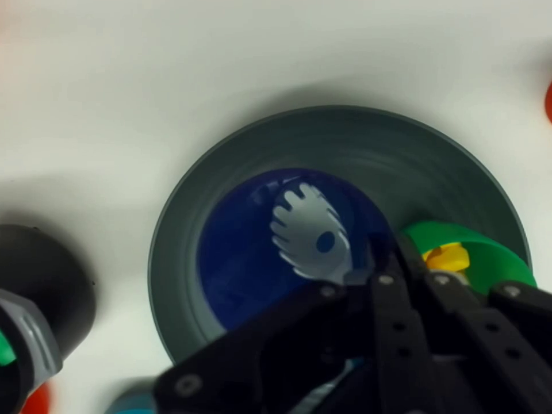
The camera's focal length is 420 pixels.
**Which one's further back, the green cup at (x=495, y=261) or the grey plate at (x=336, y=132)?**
The grey plate

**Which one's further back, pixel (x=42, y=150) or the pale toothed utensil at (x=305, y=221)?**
Pixel (x=42, y=150)

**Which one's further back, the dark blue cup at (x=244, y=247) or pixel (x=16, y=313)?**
Pixel (x=16, y=313)

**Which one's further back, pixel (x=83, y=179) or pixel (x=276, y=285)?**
Pixel (x=83, y=179)

